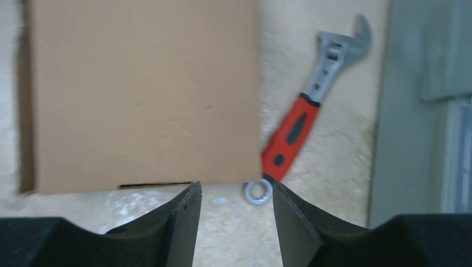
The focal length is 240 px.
I need to move sideways to line up with the red-handled wrench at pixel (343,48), and the move is 12.2 centimeters to the right.
Ignoring sideways offset, the red-handled wrench is ahead of the fingertips along the tool axis by 18.5 centimeters.
